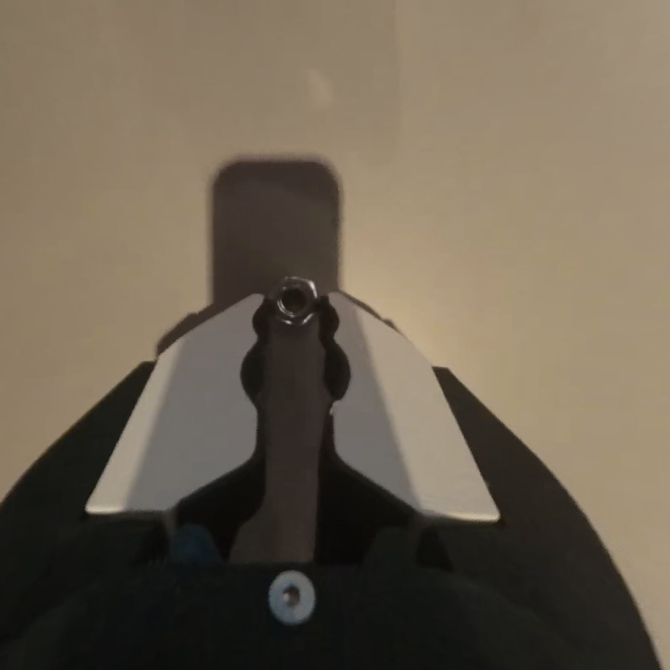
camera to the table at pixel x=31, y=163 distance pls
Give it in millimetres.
136
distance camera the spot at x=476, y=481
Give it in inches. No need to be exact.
3
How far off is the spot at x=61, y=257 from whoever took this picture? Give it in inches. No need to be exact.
5
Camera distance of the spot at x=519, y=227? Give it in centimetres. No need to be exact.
15
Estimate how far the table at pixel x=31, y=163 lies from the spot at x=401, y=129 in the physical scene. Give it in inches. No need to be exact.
6
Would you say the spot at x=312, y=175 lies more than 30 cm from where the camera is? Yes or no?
no
